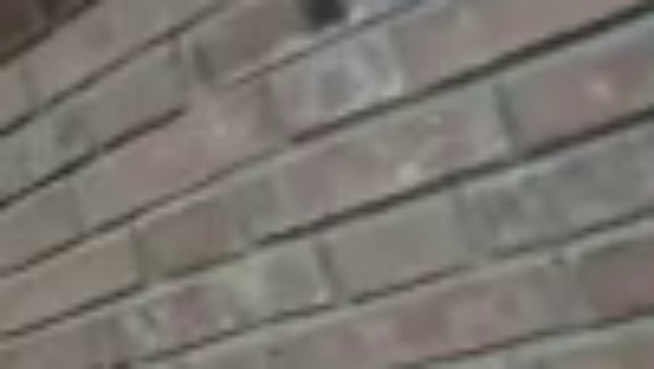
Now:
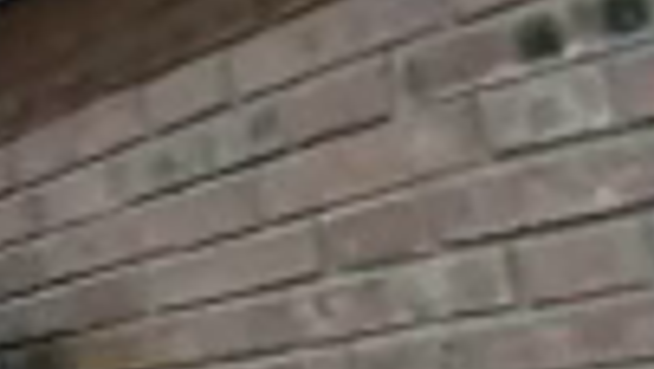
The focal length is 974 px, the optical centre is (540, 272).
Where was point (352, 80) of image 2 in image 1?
[145, 73]
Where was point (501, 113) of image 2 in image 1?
[292, 92]
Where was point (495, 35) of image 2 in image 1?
[278, 6]
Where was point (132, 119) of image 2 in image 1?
out of view
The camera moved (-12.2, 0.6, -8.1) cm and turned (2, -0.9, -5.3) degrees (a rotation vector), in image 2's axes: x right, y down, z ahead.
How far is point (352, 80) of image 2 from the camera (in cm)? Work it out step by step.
Match in image 1: (145, 73)
Lens distortion: too large to triangulate
Depth by eye: about 81.6 cm
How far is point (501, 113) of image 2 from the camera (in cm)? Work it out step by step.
Match in image 1: (292, 92)
Lens distortion: small
Without the rotation = (292, 92) rotated by (-2, 0.9, 5.3) degrees = (326, 106)
Parallax in x = 326 - 501 = -175 px
Pixels from centre = 326 - 540 = -214 px
Depth = (focal length * move right - pixels from centre * move ahead) / parallax = (974 * (-12.2) - (-214) * (-8.1)) / (-175) = (-11882.8 - 1733.4) / (-175) = -13616.2 / (-175) = 77.8 cm
